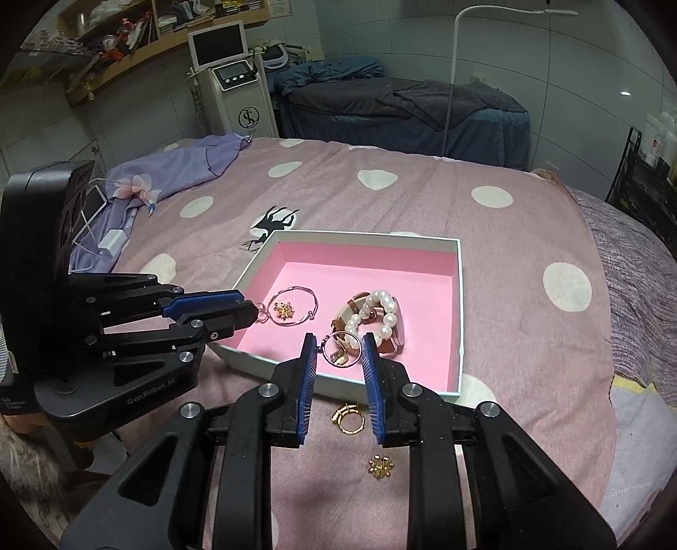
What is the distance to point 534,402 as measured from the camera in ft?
0.471

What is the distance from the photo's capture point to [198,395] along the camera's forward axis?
19.6 cm

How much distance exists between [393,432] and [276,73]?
212.3cm

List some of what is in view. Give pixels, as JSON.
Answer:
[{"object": "thin silver hoop ring", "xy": [342, 348]}]

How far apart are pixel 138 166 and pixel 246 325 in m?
0.620

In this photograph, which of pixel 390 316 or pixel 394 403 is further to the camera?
pixel 390 316

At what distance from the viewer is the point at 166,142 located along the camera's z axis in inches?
56.46

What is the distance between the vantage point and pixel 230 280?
30.3cm

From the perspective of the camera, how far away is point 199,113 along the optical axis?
122.5cm

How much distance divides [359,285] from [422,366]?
0.358 ft

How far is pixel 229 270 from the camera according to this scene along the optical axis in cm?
31.4

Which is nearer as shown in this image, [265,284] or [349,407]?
[349,407]

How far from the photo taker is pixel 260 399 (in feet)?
0.236

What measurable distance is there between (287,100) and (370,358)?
74.06 inches

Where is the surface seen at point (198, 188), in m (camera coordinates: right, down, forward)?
(-0.306, -0.189, 0.495)

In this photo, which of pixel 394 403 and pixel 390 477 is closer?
pixel 394 403

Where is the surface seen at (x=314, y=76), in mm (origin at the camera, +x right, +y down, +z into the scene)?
(-158, -1369, 1427)

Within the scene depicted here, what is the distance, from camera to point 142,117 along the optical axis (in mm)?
1188
